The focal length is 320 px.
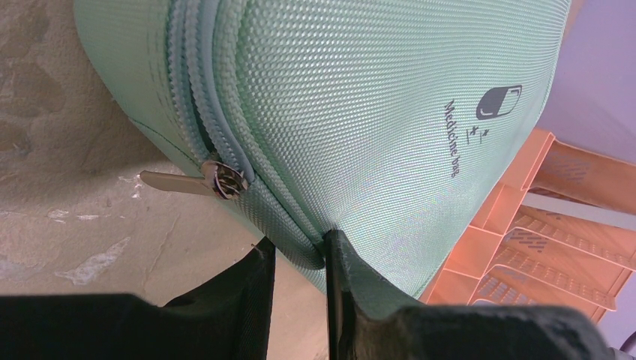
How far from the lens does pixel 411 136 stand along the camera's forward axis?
14.2 centimetres

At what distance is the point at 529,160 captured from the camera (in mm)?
426

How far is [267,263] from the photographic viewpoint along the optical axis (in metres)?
0.105

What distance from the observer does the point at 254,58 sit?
3.24 inches

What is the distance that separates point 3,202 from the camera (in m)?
0.118

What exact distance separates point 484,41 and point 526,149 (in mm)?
347

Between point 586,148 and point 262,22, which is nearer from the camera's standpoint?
point 262,22

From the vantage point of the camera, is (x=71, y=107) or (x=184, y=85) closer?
(x=184, y=85)

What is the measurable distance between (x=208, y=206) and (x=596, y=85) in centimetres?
81.1

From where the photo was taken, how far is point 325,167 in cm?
11.5

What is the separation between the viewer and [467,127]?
16.7 cm

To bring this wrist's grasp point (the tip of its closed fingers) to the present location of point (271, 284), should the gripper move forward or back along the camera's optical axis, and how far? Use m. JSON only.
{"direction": "back", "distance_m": 0.050}

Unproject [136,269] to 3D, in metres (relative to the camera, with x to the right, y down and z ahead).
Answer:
(-0.098, 0.046, 0.169)

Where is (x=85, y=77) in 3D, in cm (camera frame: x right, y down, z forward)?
(-8.9, -4.0, 12.0)

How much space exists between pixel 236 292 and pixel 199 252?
127mm

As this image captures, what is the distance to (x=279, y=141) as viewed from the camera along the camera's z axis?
98 mm

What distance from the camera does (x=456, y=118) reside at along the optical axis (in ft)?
0.514

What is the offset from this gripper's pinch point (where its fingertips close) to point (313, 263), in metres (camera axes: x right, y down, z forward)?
(0.004, 0.009, -0.011)

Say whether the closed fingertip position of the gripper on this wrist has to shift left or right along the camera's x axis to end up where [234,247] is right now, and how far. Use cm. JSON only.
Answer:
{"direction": "left", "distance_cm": 5.1}

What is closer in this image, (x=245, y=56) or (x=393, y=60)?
(x=245, y=56)

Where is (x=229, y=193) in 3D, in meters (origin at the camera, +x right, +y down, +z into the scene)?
(-0.028, 0.003, 0.098)

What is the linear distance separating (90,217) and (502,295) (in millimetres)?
746

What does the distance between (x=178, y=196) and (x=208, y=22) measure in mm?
115

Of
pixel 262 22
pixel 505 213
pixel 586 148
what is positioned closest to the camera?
pixel 262 22

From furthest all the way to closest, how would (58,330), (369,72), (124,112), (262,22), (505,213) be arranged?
1. (505,213)
2. (124,112)
3. (369,72)
4. (262,22)
5. (58,330)

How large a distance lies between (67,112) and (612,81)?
869 millimetres

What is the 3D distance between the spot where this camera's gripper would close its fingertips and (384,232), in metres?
0.044
